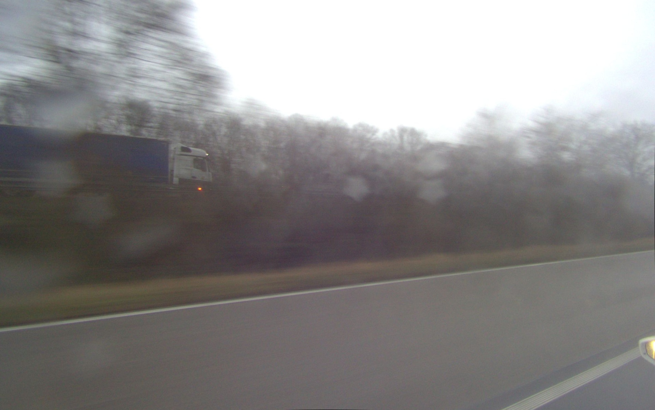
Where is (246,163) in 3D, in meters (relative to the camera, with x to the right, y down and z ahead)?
(-2.83, -1.43, 11.33)

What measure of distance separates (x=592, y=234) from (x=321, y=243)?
62.9ft

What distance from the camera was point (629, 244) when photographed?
47.1 ft

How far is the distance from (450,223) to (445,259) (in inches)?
219

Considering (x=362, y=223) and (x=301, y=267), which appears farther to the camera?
(x=362, y=223)

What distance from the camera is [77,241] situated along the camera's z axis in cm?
855

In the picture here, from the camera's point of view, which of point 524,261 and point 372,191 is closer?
point 524,261

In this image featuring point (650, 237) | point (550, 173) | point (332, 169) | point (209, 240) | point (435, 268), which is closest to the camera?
point (435, 268)

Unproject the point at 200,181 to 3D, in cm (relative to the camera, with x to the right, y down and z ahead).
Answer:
(-381, -74, 988)

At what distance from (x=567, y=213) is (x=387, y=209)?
42.1ft

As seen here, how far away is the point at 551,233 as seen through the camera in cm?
1818

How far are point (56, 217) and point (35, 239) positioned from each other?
115cm

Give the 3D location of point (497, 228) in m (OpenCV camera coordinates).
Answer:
(7.89, 0.96, 15.81)

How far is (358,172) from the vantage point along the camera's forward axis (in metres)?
11.5

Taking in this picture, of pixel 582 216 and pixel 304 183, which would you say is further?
pixel 582 216

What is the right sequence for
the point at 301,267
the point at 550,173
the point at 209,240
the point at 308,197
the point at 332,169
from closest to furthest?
1. the point at 301,267
2. the point at 209,240
3. the point at 308,197
4. the point at 332,169
5. the point at 550,173

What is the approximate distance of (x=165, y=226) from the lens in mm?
10960

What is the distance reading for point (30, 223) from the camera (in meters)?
7.85

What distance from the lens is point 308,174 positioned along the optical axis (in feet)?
37.2

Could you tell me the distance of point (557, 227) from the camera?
61.1 ft

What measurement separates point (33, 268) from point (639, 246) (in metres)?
20.2

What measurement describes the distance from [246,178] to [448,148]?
1014 centimetres

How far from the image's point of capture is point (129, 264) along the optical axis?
9.61m
